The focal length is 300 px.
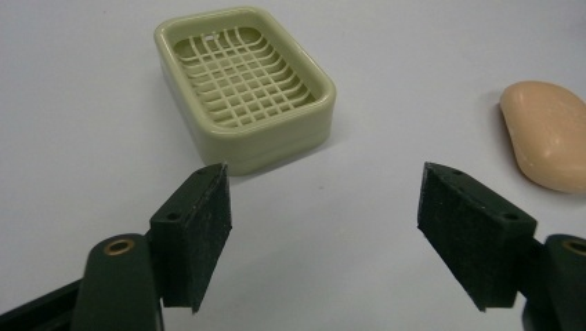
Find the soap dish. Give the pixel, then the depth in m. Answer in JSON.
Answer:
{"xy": [246, 86], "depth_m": 0.198}

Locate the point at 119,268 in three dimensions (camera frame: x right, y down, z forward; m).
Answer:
(-0.035, 0.021, 0.060)

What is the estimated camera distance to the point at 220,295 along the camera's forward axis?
0.138m

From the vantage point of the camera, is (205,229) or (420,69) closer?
(205,229)

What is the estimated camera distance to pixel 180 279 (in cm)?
7.0

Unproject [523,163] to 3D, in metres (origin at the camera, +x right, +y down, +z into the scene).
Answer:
(0.144, -0.001, 0.186)

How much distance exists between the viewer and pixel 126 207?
15.9cm

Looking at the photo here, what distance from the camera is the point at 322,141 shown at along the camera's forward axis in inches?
7.62

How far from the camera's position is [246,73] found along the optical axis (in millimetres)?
208

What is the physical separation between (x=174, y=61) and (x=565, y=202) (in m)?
0.256

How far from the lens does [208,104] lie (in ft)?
0.604

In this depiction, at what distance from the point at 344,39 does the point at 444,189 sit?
21.8cm

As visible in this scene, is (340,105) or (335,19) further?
(335,19)

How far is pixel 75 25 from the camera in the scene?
0.250m

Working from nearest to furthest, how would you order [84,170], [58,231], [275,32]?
[58,231]
[84,170]
[275,32]

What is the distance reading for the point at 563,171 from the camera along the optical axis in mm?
174

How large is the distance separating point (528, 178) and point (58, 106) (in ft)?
1.018

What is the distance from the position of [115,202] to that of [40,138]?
71mm
